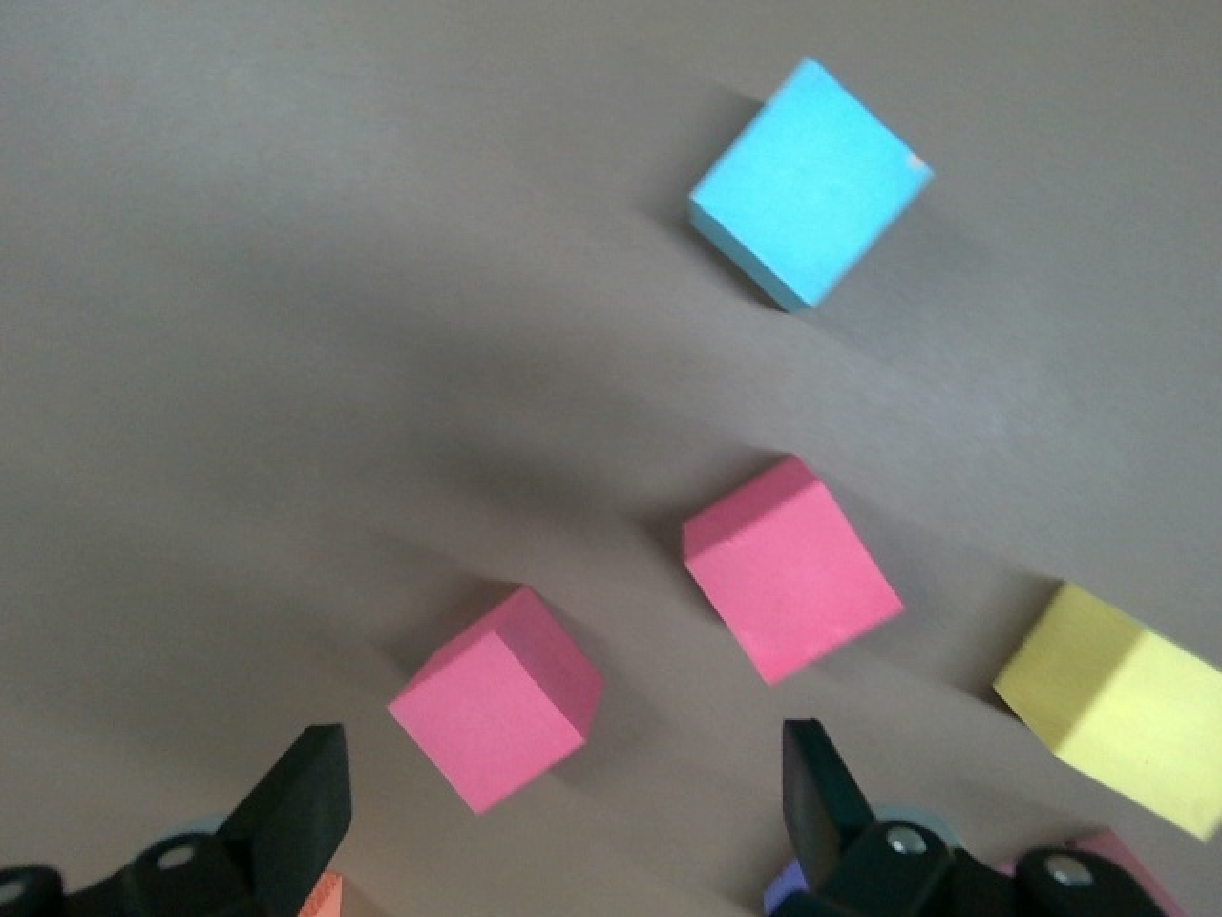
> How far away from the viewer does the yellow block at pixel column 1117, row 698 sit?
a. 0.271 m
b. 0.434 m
a
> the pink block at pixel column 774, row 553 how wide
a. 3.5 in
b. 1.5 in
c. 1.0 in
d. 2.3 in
d
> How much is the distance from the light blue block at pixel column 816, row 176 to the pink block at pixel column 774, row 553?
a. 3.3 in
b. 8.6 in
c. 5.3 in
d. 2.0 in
c
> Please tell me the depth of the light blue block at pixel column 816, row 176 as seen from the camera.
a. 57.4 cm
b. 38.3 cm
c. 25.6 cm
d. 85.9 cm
c
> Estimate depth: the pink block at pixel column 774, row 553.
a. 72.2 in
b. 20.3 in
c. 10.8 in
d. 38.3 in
c
